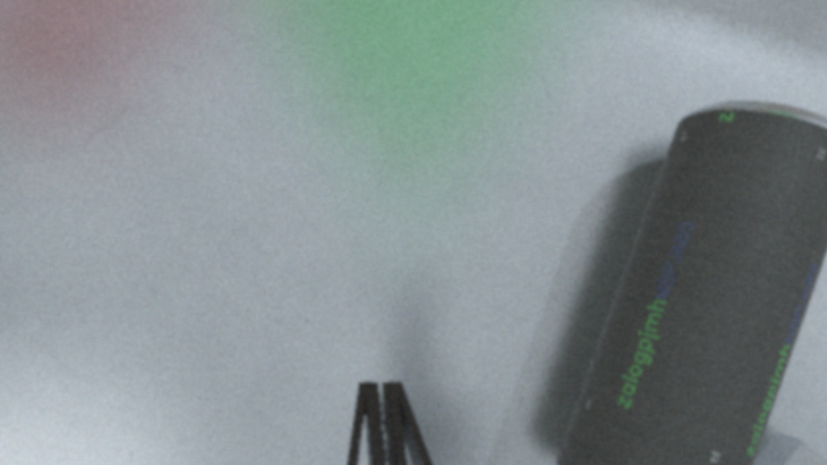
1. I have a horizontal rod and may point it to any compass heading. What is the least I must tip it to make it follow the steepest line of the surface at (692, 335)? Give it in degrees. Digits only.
24
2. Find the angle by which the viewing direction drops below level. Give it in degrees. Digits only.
84
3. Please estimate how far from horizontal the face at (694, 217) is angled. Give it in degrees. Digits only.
47
